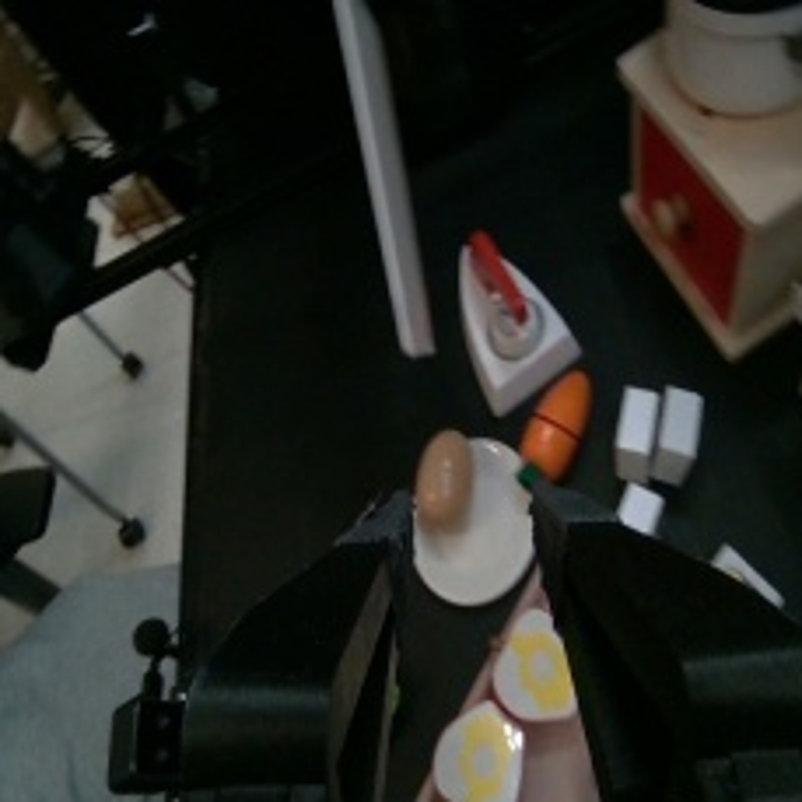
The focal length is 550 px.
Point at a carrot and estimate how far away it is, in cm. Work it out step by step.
Pixel: (558, 422)
Edges: (537, 411), (581, 433)
Apparent size = √((581 - 537)² + (433 - 411)²) = 49 px
True size ≈ 3.3 cm
Distance = focal length × true size / apparent size = 550 × 3.3 / 49 = 37.0 cm
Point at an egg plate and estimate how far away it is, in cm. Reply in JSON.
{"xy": [474, 558], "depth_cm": 40.7}
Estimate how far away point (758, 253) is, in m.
0.338
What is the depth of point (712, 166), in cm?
33.4
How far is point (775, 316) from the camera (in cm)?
39.1
